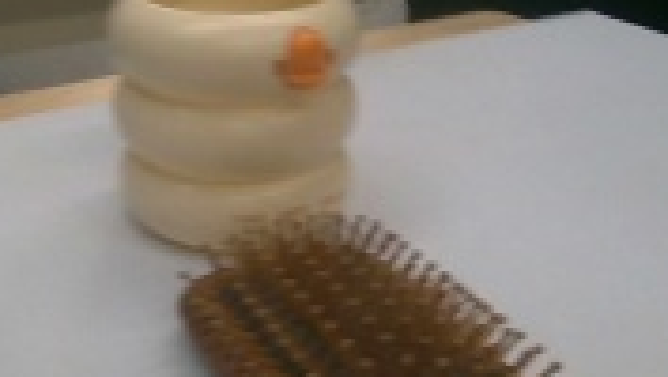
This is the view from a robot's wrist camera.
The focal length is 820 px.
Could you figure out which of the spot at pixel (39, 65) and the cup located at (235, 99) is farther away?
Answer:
the spot at pixel (39, 65)
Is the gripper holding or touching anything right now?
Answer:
No gripper is visible in the frame, so nothing can be seen being held or touched.
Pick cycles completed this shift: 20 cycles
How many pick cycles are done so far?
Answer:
20 cycles
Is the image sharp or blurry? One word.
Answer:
Blurry
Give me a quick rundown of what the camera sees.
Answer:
A brown hairbrush with its bristles facing up lies in the foreground on a pale surface. Behind it stands a cream, ribbed cup-like container with a small orange decoration on its side. The background is dark and greyish, with a strip of light wood-coloured edge visible.
